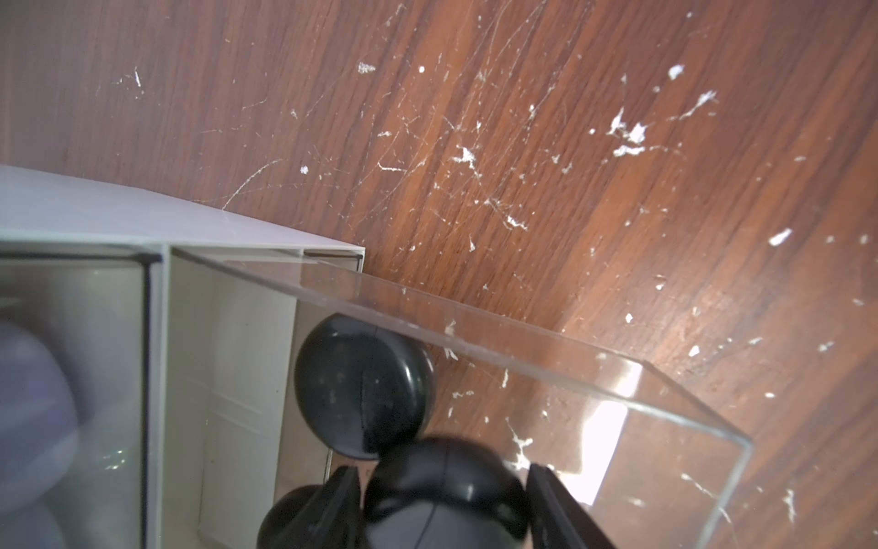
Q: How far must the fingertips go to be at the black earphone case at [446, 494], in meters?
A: 0.013 m
